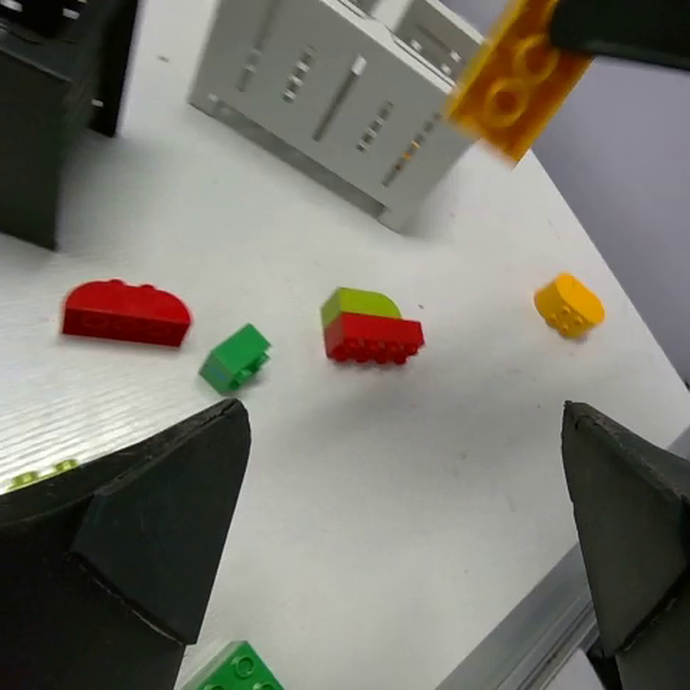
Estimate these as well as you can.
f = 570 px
Q1. Dragging the orange lego at x=518, y=79 to the left in the image: away from the centre or toward the centre?
A1. toward the centre

Q2. If the camera focused exactly on the orange lego at x=518, y=79, would the small green brick at x=350, y=301 be blurred because it lies in front of the focus or behind the focus?
A2. behind the focus

Q3. If a robot cleared objects in order of distance from the camera, nearest first, would the small green brick at x=350, y=301 be cleared before the orange lego at x=518, y=79?
A3. no

Q4. If the two objects switched spots, which would shift left in the camera's view, the small green brick at x=350, y=301 or the orange lego at x=518, y=79?
A4. the orange lego

